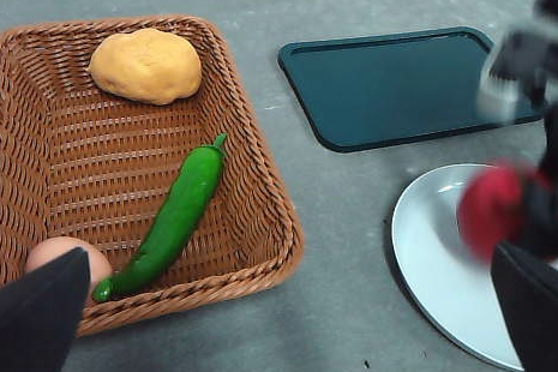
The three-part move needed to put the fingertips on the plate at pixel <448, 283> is 11.8 cm to the right, 18.7 cm down and 24.6 cm forward.
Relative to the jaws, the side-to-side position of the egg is 15.6 cm to the left.
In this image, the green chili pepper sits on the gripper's left.
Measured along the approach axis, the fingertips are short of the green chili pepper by 25.3 cm.
